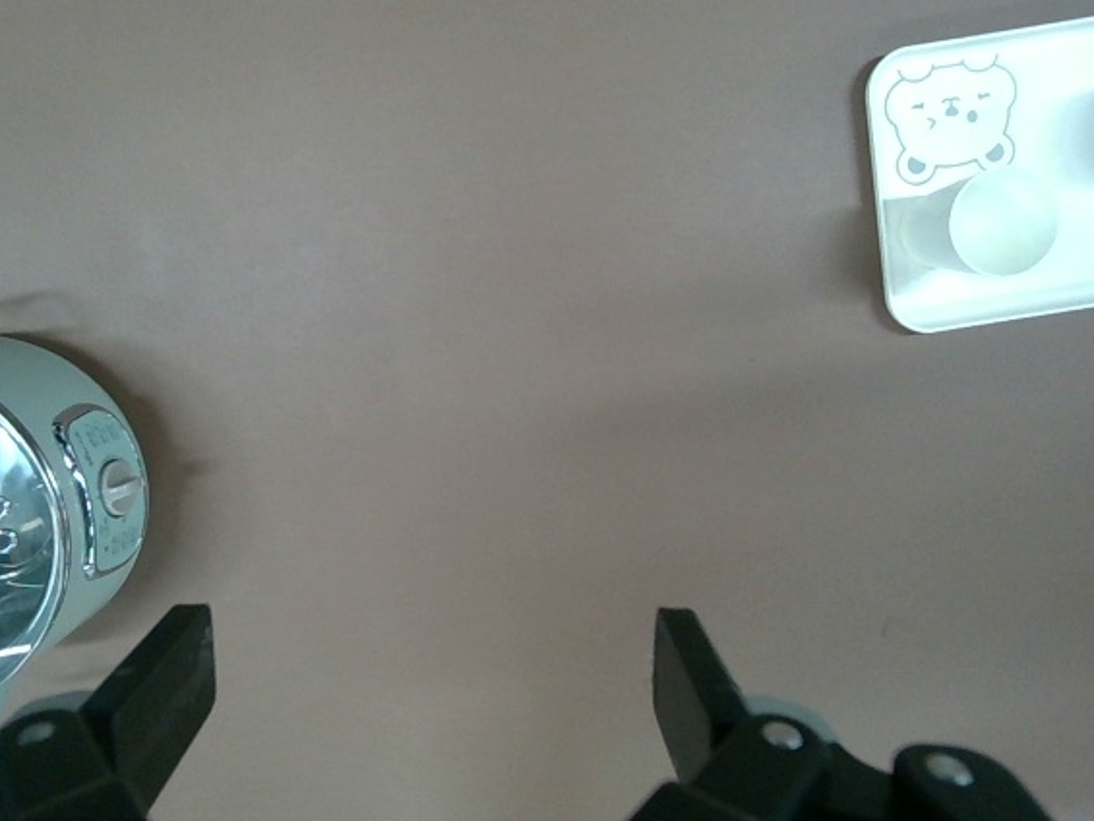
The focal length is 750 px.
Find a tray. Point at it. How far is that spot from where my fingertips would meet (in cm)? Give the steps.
Where the fingertips would meet: pixel (433, 648), depth: about 16.4 cm
Tray: pixel (1017, 303), depth: about 59.3 cm
Forward = object depth - fingertip depth = 59.3 - 16.4 = 42.9 cm
Right of the fingertips: about 43.8 cm
Down from the fingertips: about -11.1 cm
Straight-line distance = sqrt(forward^2 + right^2 + down^2) = sqrt(42.9^2 + 43.8^2 + (-11.1)^2) = 62.3 cm
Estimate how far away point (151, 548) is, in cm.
62.4
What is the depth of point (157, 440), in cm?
61.4
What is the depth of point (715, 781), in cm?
9.7
